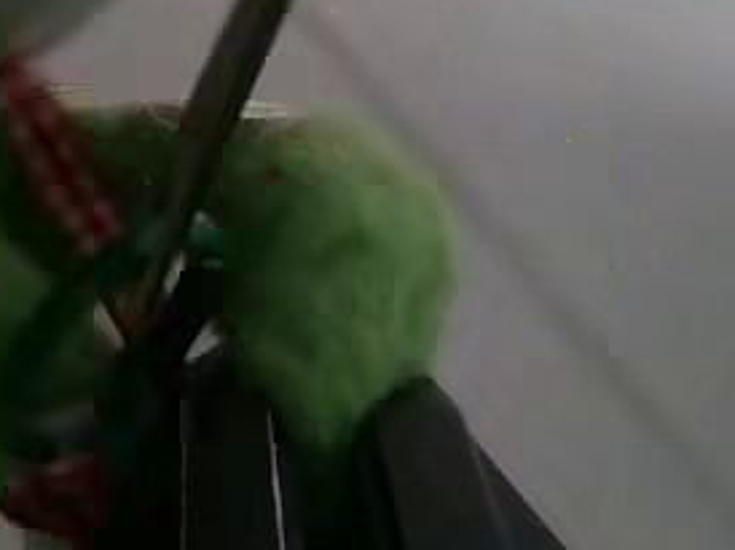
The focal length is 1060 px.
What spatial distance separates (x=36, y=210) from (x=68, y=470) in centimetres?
2.5

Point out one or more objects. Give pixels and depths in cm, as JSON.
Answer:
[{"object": "green plush keychain", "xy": [342, 275], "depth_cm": 7.9}]

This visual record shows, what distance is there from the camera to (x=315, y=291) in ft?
0.256

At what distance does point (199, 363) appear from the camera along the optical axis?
79 millimetres

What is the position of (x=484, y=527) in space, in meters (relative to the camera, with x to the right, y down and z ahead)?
(0.007, 0.016, 0.069)

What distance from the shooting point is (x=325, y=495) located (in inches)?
2.90

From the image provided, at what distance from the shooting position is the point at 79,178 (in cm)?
9.1

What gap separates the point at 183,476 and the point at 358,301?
1.9 cm

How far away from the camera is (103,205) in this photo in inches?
3.57

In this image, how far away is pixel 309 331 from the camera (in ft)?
0.252

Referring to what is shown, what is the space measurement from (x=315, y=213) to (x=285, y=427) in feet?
0.055

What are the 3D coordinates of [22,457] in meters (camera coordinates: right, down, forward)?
(-0.028, 0.015, 0.082)

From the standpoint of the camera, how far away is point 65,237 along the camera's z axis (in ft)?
0.295

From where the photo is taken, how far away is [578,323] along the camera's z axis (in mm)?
204
